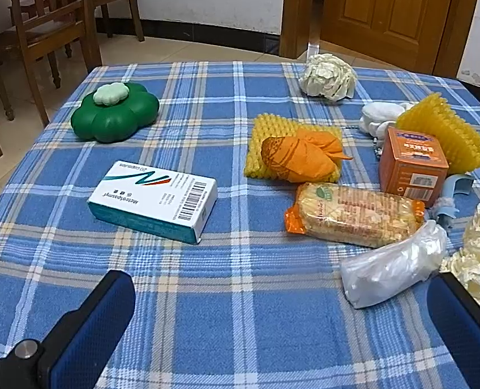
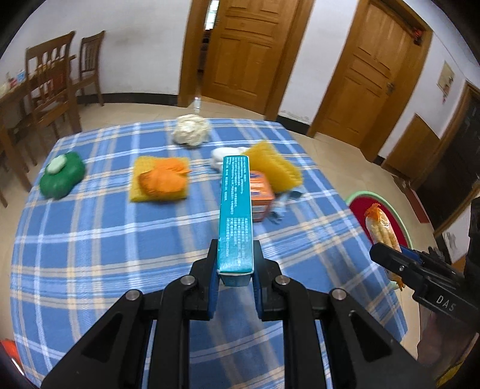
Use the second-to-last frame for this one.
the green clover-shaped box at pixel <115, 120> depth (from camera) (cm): 32
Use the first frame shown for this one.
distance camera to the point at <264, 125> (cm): 32
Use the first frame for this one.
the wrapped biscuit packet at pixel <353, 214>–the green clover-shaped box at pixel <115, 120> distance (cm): 24
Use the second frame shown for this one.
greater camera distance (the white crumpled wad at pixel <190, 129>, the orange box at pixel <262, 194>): white crumpled wad
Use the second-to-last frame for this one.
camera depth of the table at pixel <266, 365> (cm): 18
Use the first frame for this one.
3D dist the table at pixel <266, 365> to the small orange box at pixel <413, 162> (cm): 18
